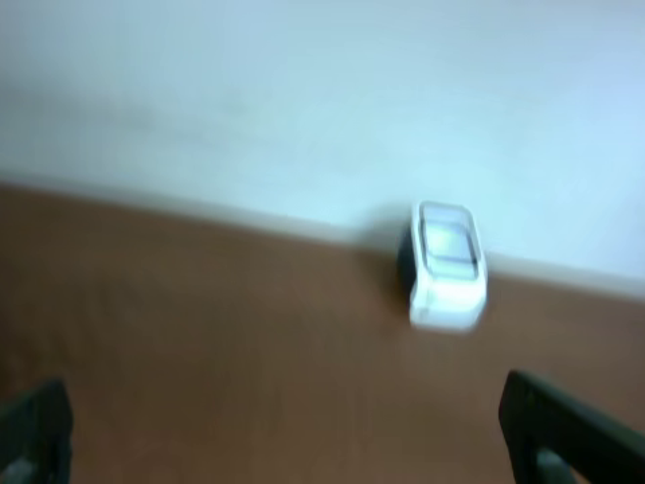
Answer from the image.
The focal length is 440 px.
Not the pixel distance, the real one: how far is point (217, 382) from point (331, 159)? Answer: 12.1 inches.
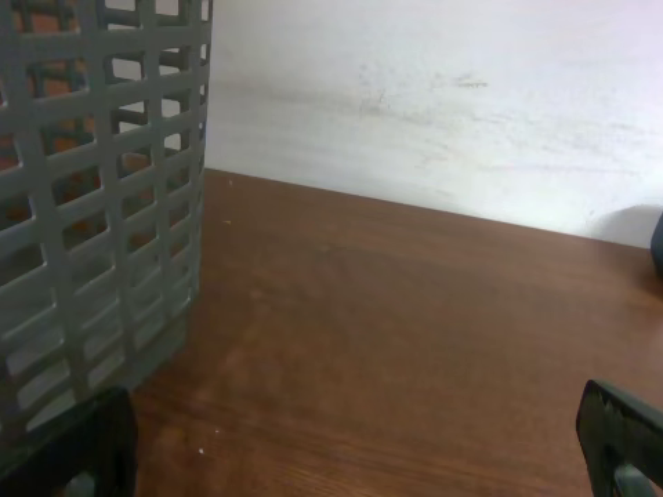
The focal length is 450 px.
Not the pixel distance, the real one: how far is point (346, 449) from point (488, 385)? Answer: 4.8 inches.
